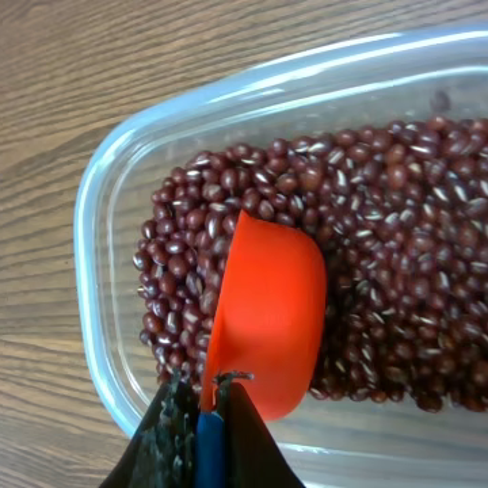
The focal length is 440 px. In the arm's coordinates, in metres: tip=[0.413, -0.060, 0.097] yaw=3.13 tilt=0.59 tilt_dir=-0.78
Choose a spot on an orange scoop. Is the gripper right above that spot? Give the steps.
Orange scoop: pixel (269, 319)
Going straight down, the gripper lands at: (251, 374)
Gap right in the picture ≈ 0.004 m
Gap up in the picture ≈ 0.014 m
Picture right, in the arm's axes = (cos(yaw), sin(yaw)) = (cos(3.13), sin(3.13)) = (-1.000, 0.012)
Picture up, in the arm's axes = (-sin(yaw), cos(yaw)) = (-0.012, -1.000)
Move = gap right · picture right + gap up · picture up = 0.004 · (-1.000, 0.012) + 0.014 · (-0.012, -1.000) = (-0.004, -0.014) m
New position = tip + move = (0.413, -0.060) + (-0.004, -0.014) = (0.409, -0.074) m
Length of the move = √((-0.004)² + (-0.014)²) = 0.015 m
Lined up (within 0.02 m)? 0.015 < 0.02, so yes
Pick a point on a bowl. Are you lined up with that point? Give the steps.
Bowl: pixel (446, 453)
Going straight down, the gripper lands at: (251, 374)
Gap right in the picture ≈ 0.049 m
Gap up in the picture ≈ -0.047 m
Picture right, in the arm's axes = (cos(yaw), sin(yaw)) = (cos(3.13), sin(3.13)) = (-1.000, 0.012)
Picture up, in the arm's axes = (-sin(yaw), cos(yaw)) = (-0.012, -1.000)
Move = gap right · picture right + gap up · picture up = 0.049 · (-1.000, 0.012) + (-0.047) · (-0.012, -1.000) = (-0.048, 0.048) m
New position = tip + move = (0.413, -0.060) + (-0.048, 0.048) = (0.365, -0.012) m
Length of the move = √((-0.048)² + 0.048²) = 0.068 m
Lined up (within 0.02 m)? 0.068 ≥ 0.02, so no
